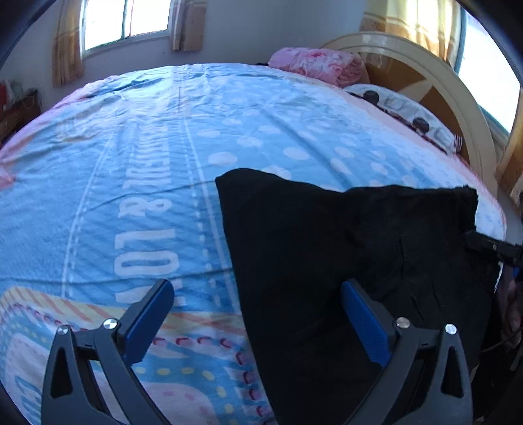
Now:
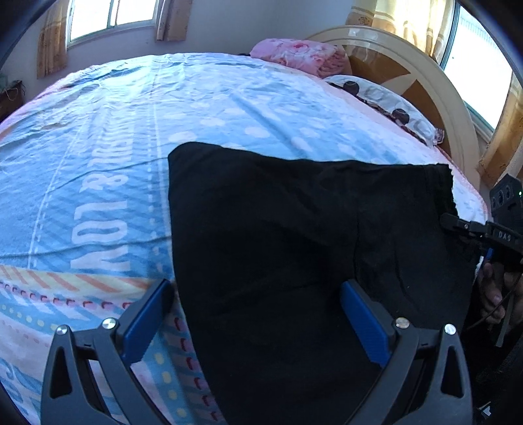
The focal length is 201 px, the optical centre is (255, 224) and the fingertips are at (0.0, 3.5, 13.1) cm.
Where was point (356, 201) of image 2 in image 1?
[398, 227]
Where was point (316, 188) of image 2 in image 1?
[364, 216]
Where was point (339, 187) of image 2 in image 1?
[384, 215]
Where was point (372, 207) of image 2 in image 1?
[410, 230]
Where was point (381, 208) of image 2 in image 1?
[417, 230]
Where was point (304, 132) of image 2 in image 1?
[339, 152]
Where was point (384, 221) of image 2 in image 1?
[420, 242]
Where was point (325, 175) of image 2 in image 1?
[371, 203]
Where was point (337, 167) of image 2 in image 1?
[381, 194]
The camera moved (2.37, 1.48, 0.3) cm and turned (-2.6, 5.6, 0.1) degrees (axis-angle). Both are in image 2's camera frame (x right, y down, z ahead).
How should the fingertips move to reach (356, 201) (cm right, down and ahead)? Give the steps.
In image 1: (398, 227)
Lens distortion: too large to triangulate
Depth by eye ≈ 14.2 cm
Right of the camera ≈ 7.9 cm
Down from the camera ≈ -1.8 cm
From the fingertips = (right, down, depth) − fingertips = (7.9, -1.8, 14.2) − (0.0, 3.5, 13.1) = (7.9, -5.3, 1.1) cm
Between the fingers? no
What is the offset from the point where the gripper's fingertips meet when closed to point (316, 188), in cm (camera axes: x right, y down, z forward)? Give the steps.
In image 1: (364, 216)
Lens distortion: too large to triangulate
Depth by eye ≈ 13.6 cm
Right of the camera ≈ 4.4 cm
Down from the camera ≈ -2.6 cm
From the fingertips = (right, down, depth) − fingertips = (4.4, -2.6, 13.6) − (0.0, 3.5, 13.1) = (4.4, -6.1, 0.5) cm
Between the fingers? no
